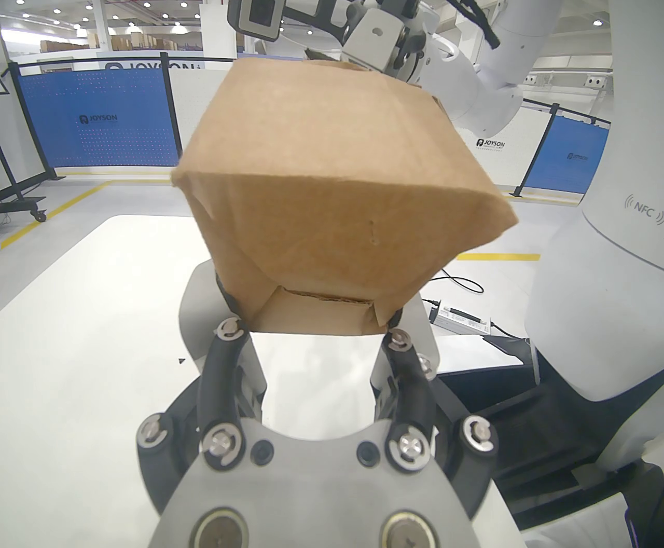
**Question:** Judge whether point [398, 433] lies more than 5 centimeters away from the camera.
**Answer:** Yep.

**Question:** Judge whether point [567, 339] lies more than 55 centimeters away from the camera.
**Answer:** Nope.

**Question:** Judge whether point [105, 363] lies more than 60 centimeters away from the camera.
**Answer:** Nope.

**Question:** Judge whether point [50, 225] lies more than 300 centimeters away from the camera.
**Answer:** Nope.

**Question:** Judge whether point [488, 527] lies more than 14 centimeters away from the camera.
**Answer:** Yep.

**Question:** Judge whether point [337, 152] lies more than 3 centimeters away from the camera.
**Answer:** Yep.

